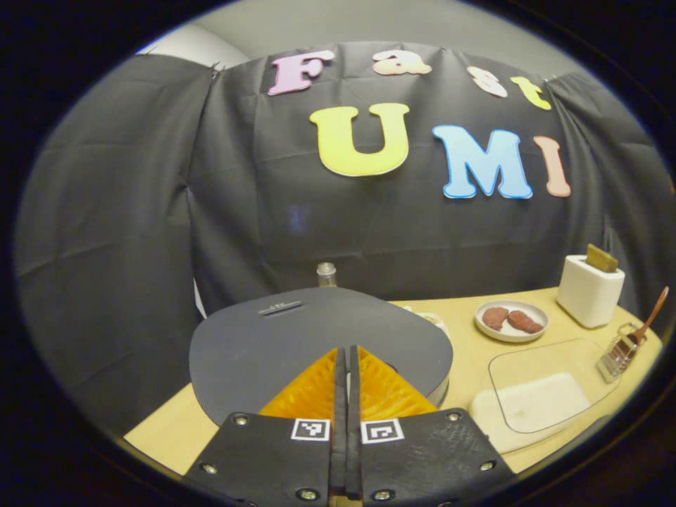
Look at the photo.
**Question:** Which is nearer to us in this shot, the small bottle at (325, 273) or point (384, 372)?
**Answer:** Point (384, 372)

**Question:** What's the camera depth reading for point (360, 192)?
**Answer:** 69.4 centimeters

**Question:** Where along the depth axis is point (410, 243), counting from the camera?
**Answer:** 69.5 centimeters

